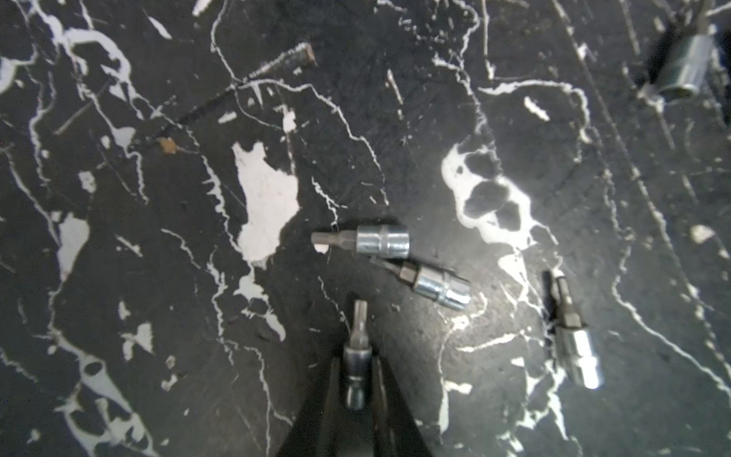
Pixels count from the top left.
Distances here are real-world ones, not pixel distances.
1. What is the distance between the spot at (311, 124) and the spot at (615, 449), measured point to point?
Approximately 6.2 inches
2. Tell me the distance from the camera to the spot at (269, 371).
Approximately 3.8 inches
3. What's the depth of the spot at (615, 449) in this frame?
Approximately 4.0 inches
4. Depth estimate for the spot at (352, 151), please.
Approximately 3.7 inches
5. Tell me the distance from the viewpoint to the spot at (311, 124).
Approximately 3.7 inches
6. distance camera the spot at (341, 256)
Approximately 3.8 inches
7. At what distance from the camera does the spot at (518, 304) appear?
Approximately 3.8 inches
8. Where along the depth axis is the spot at (314, 227), counting from the camera?
Approximately 3.7 inches
